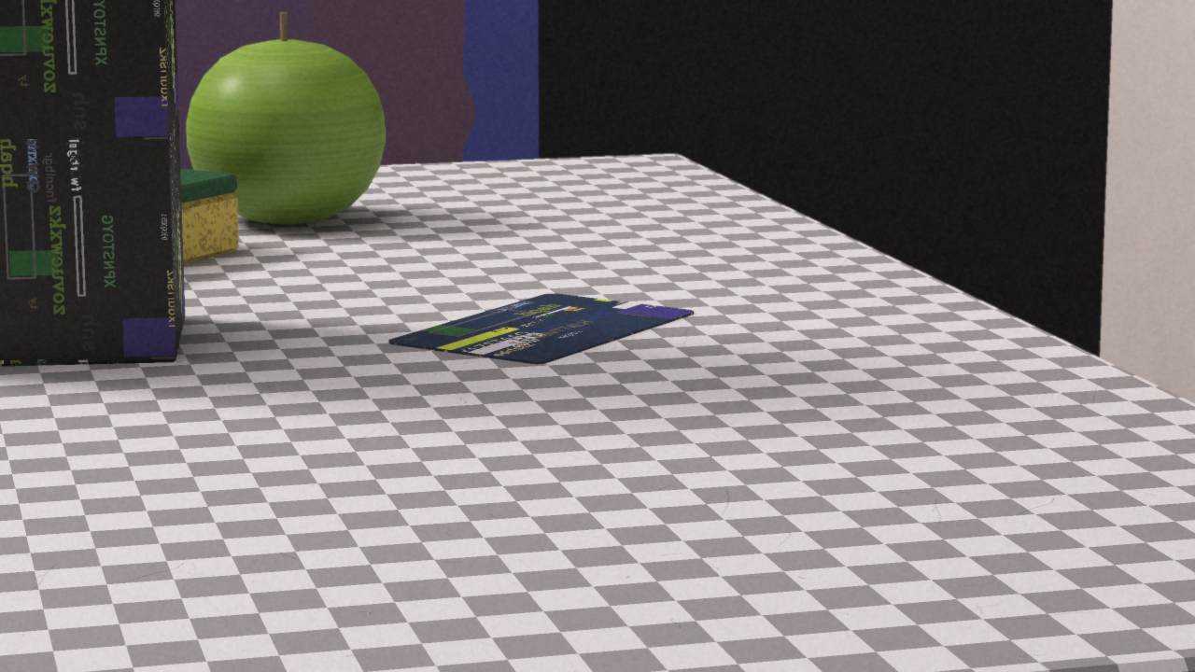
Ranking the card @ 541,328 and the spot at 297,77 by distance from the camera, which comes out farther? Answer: spot at 297,77
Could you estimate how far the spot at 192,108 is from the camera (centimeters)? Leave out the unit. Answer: 98.5
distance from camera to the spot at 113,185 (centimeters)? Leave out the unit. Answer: 76.3
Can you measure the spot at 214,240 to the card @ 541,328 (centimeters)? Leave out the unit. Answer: 16.4
